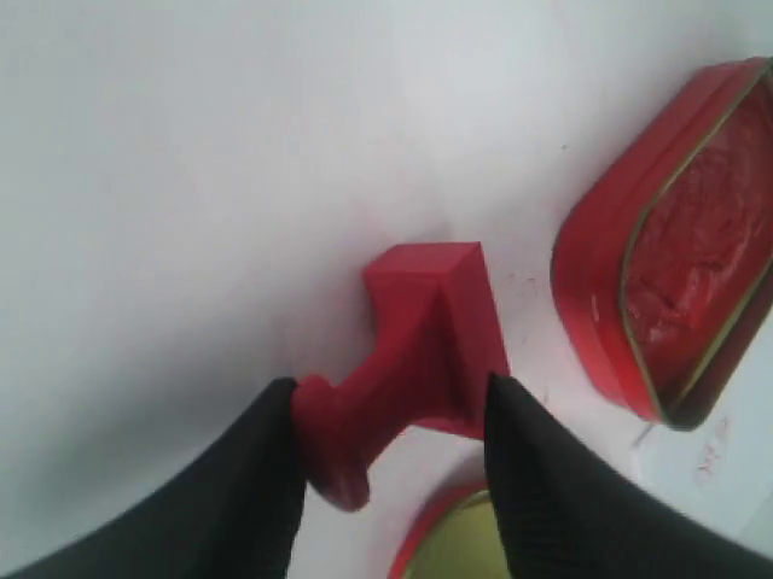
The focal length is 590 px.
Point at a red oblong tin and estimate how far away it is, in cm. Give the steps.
Pixel: (661, 322)
Opposite edges: (662, 111), (662, 421)
Apparent size = 421 - 111 = 310 px
Actual size: about 10.1 cm
Depth = focal length * actual size / apparent size = 590 * 10.1 / 310 = 19.2 cm
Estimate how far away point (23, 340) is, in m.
0.10
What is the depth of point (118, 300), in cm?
11.0
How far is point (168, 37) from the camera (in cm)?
11.1
